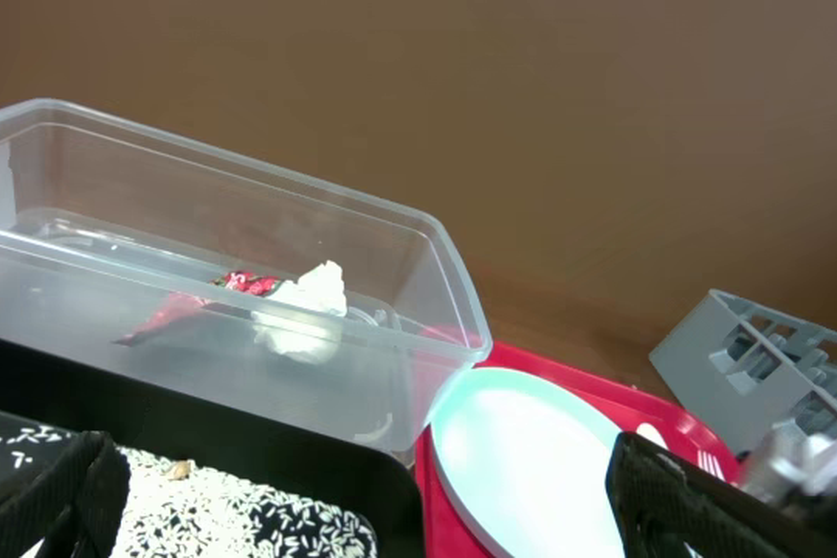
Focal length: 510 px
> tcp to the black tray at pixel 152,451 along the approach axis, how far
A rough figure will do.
about 13 cm
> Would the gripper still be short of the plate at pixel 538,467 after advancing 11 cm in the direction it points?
yes
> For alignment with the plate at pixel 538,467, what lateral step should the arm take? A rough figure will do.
right 12 cm
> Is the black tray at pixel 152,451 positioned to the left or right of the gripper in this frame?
left
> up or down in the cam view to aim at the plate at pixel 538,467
down
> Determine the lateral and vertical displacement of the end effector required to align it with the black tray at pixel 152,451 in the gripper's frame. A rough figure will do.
left 12 cm / down 13 cm
